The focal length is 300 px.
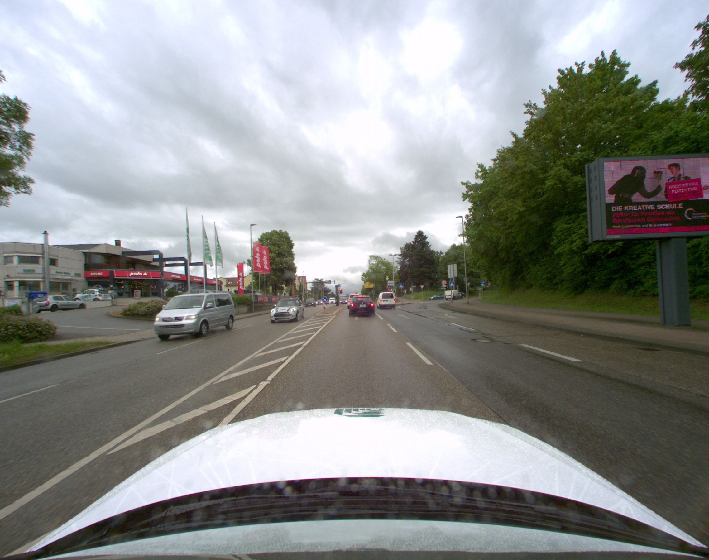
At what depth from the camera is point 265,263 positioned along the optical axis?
43.1 meters

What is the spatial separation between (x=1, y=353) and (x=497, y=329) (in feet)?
53.7

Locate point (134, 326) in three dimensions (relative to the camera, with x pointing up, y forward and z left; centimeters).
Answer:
(-282, 1822, 1333)

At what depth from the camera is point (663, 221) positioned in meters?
10.3

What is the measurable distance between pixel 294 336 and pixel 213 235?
852 inches

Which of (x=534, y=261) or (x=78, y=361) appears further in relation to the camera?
(x=534, y=261)

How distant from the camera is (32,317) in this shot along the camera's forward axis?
530 inches

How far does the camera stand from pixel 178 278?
163 ft

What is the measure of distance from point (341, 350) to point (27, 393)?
248 inches

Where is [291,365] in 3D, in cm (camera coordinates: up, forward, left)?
(-187, 659, 139)

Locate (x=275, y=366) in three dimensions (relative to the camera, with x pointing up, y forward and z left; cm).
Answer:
(-187, 655, 175)

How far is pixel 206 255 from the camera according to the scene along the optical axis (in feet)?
87.8

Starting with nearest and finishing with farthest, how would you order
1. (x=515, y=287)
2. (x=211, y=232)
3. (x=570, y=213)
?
(x=570, y=213)
(x=211, y=232)
(x=515, y=287)

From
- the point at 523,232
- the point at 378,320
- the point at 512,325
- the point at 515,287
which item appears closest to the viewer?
the point at 512,325

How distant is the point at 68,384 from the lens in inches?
240

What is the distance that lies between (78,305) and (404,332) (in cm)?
3091

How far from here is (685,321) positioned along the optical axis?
10.0 m

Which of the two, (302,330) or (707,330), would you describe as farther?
(302,330)

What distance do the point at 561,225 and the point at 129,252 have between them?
55244 mm

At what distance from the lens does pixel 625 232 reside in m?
10.3

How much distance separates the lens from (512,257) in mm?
29541

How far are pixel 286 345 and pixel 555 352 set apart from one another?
7.33m

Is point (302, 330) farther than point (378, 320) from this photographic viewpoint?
No
